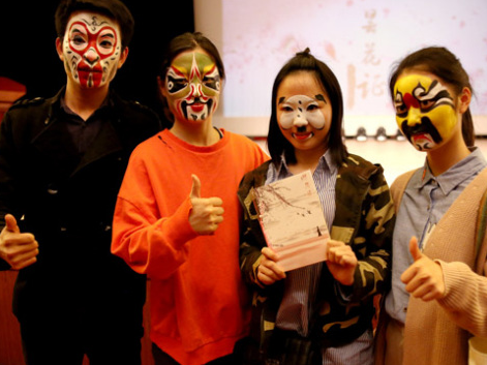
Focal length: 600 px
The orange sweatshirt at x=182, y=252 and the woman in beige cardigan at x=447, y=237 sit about 0.59 m from each other.
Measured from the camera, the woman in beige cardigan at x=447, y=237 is 1.29 m away.
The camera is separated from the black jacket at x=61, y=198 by 1.58 m.
